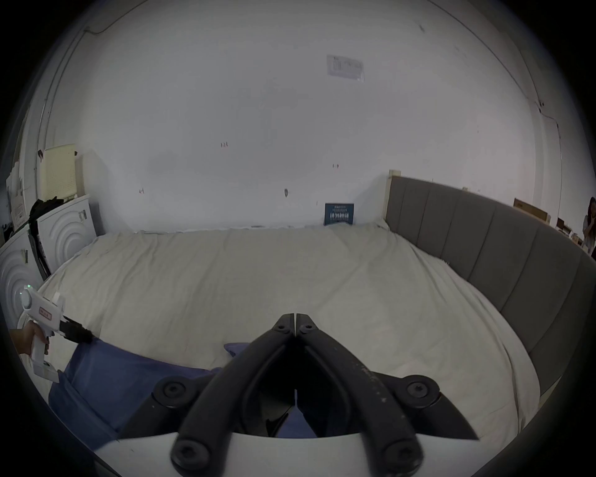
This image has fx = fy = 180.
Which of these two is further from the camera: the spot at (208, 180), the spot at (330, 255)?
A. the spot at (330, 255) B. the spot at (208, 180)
B
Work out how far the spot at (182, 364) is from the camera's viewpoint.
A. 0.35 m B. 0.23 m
B
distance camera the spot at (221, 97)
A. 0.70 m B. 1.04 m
A
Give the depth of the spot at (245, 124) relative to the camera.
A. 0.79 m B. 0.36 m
A
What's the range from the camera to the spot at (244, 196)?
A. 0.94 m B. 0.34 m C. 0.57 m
A
